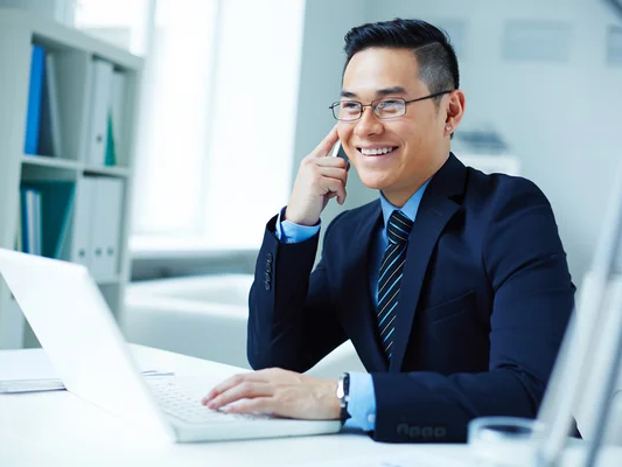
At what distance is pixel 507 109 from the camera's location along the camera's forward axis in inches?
233

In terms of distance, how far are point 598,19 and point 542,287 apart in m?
5.01

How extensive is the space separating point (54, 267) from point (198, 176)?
4.03m

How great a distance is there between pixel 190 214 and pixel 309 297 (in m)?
3.25

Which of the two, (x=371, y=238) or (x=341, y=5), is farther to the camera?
(x=341, y=5)

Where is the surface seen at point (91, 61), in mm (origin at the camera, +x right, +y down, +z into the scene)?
(-755, -593, 2718)

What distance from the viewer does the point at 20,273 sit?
1.10m

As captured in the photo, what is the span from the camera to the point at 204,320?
3.12 metres

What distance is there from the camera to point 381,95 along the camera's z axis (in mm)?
1655

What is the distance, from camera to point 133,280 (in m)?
3.99

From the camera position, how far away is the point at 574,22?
5.78m

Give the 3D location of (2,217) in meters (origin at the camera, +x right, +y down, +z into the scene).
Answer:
(-0.93, -0.05, 2.39)

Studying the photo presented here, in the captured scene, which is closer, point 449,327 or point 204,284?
point 449,327

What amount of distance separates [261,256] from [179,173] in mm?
3259

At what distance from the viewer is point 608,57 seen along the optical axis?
5675 mm

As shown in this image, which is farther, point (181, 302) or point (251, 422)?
point (181, 302)

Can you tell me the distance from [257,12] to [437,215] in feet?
12.6

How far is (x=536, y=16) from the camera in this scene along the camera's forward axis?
19.3 ft

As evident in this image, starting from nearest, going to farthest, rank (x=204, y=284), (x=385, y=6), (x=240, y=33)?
(x=204, y=284)
(x=240, y=33)
(x=385, y=6)

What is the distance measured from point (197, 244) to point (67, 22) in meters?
1.68

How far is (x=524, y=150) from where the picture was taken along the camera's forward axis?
5.87m

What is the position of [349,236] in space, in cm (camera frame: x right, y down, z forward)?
(9, 1, 177)

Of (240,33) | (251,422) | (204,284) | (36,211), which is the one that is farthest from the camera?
(240,33)
